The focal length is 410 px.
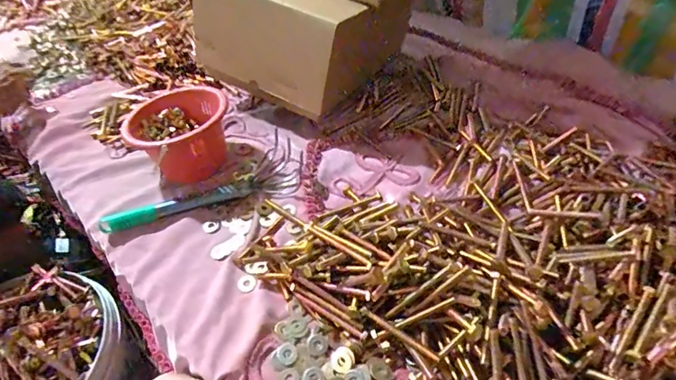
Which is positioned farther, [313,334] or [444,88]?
[444,88]

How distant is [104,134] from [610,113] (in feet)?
3.275

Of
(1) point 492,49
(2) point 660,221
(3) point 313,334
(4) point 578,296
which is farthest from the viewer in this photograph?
(1) point 492,49

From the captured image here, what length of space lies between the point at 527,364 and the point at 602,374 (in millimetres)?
72

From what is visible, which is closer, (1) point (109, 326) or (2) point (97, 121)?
(1) point (109, 326)

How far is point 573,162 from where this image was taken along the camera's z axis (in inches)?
27.09

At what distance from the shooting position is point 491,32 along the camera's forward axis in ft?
3.373

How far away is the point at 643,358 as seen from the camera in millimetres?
430

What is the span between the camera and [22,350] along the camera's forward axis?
58.6 cm

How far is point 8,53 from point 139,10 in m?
0.403

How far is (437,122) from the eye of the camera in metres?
0.792

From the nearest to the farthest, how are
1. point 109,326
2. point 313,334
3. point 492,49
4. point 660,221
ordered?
point 313,334 < point 660,221 < point 109,326 < point 492,49

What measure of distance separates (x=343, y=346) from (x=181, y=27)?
921mm

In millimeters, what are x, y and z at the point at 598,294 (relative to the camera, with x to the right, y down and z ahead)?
(298, 119, 488)

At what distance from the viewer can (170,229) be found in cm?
64.0

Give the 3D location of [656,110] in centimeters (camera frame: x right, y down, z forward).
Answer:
(62.5, -15.7, 83.8)

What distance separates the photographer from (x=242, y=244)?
24.29 inches

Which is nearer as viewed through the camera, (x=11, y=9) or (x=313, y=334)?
(x=313, y=334)

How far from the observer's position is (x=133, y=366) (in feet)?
2.099

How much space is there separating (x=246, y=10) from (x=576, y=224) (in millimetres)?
683

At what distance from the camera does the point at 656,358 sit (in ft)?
1.395

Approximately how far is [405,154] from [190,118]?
0.399 metres

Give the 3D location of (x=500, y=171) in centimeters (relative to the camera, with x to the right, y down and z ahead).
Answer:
(26.5, -3.0, 68.7)
